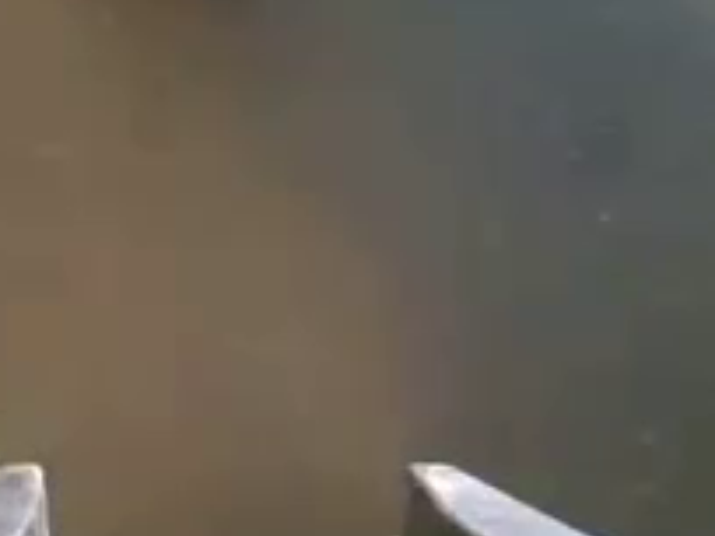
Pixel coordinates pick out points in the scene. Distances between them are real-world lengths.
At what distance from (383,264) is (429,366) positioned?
0.022 m

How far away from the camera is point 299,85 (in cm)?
24.2

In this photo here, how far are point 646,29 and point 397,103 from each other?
0.052 meters

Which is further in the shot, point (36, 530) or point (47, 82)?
point (47, 82)

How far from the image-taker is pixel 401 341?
0.228 meters

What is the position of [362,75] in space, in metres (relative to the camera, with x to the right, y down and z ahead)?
(0.000, -0.040, 0.243)

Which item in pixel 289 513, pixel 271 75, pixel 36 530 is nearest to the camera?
pixel 36 530

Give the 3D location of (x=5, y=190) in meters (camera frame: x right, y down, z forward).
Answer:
(-0.074, -0.017, 0.233)

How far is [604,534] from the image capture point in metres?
0.219

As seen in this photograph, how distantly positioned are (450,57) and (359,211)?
0.038m

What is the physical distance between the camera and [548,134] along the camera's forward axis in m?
0.241

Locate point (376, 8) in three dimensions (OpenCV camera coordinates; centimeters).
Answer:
(0.3, -5.4, 24.7)

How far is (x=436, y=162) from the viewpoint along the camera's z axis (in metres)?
0.238

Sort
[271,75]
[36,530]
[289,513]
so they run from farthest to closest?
1. [271,75]
2. [289,513]
3. [36,530]

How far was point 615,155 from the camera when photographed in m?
0.240

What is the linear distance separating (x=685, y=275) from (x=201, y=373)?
0.095 meters

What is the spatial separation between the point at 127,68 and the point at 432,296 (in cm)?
8.0

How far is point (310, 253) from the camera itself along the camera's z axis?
232 mm

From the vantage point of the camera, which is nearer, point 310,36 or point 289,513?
point 289,513

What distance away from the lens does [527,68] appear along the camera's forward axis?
245mm

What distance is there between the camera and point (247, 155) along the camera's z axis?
0.237 meters
